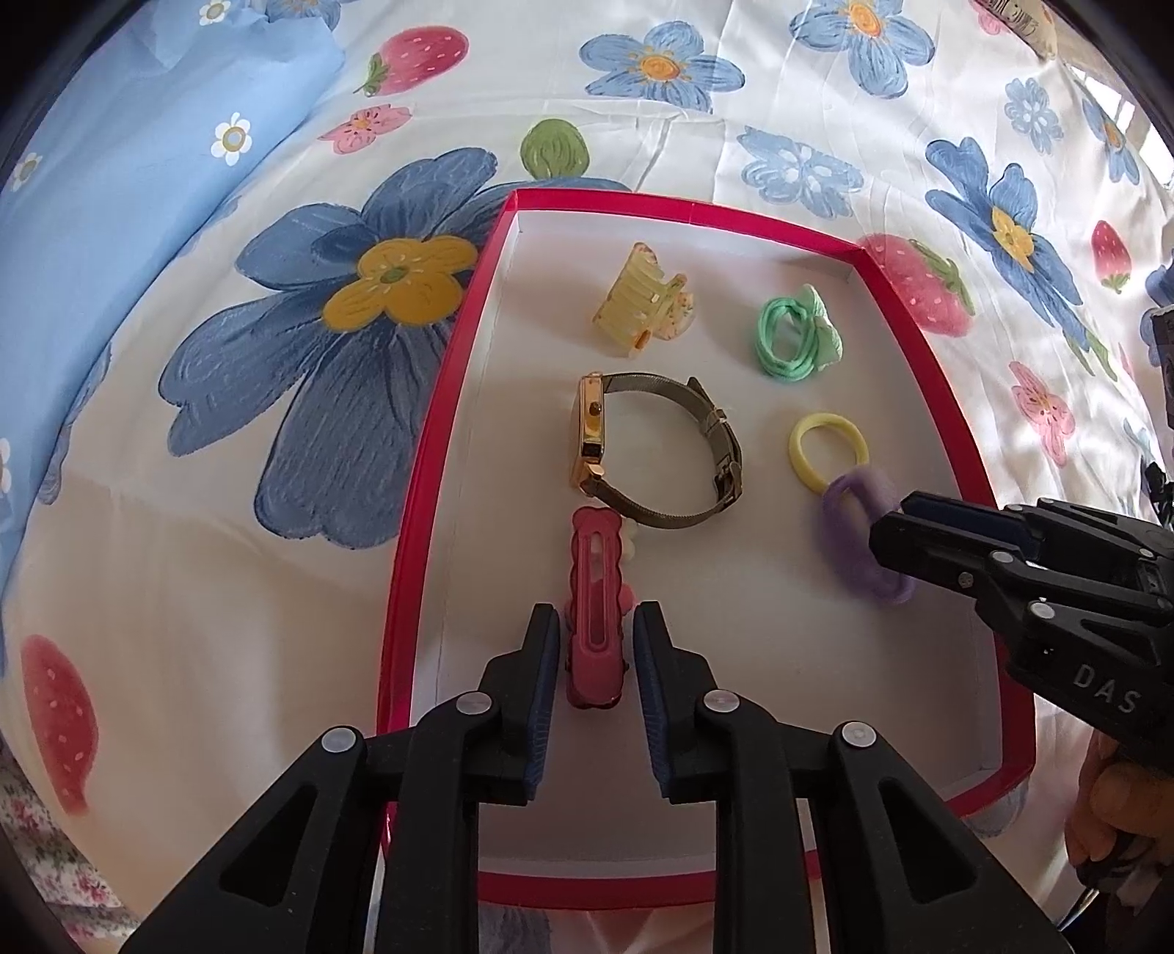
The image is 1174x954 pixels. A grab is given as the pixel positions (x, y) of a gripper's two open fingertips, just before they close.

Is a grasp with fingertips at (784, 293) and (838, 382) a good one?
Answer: Yes

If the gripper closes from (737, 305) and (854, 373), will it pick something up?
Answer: Yes

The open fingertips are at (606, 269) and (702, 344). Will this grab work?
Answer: Yes

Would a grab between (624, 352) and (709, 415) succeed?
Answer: No

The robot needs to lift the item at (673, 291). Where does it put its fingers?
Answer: [[604, 282], [684, 339]]

